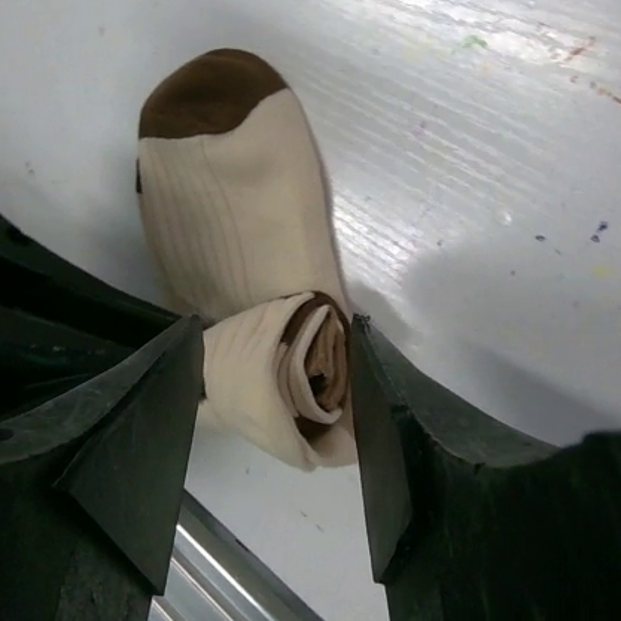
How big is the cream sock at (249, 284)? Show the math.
Actual size ≈ 15.0 cm
Endpoints: (205, 56), (283, 461)
Size in pixels = √((283 - 205)² + (461 - 56)²) = 412 px
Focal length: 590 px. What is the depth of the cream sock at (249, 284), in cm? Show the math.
Depth = focal length · actual size / size in pixels = 590 · 15.0 / 412 = 21.5 cm
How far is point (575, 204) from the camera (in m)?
0.17
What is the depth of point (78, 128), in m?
0.28
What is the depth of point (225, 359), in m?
0.19
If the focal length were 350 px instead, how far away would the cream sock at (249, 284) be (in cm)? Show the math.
Depth = focal length · actual size / size in pixels = 350 · 15.0 / 412 = 12.7 cm
